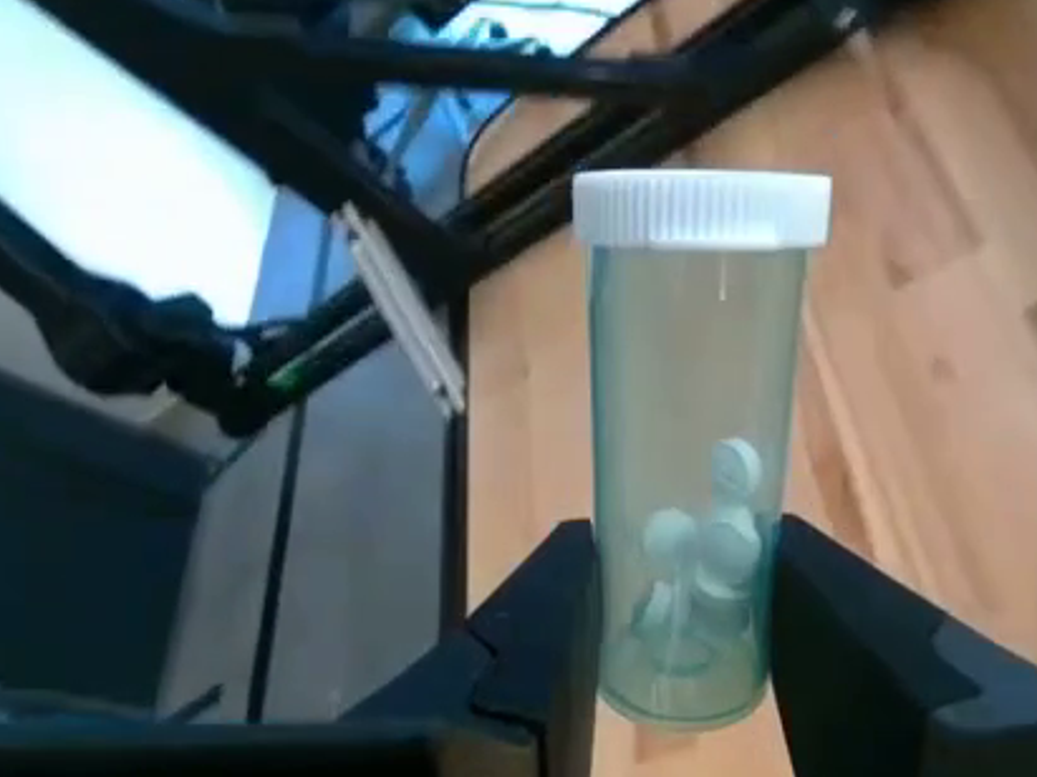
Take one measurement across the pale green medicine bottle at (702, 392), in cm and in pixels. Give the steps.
Actual span ≈ 6.3 cm
Endpoints: (702, 170), (702, 727)
Span in pixels = 727 - 170 = 557 px
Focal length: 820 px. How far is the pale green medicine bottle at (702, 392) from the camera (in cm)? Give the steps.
Distance from the camera = focal length * actual span / span in pixels = 820 * 6.3 / 557 = 9.3 cm
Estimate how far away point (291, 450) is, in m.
2.335
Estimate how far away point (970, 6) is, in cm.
42.4
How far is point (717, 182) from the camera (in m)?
0.080
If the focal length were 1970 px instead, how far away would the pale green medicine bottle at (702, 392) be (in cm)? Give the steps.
Distance from the camera = focal length * actual span / span in pixels = 1970 * 6.3 / 557 = 22.3 cm
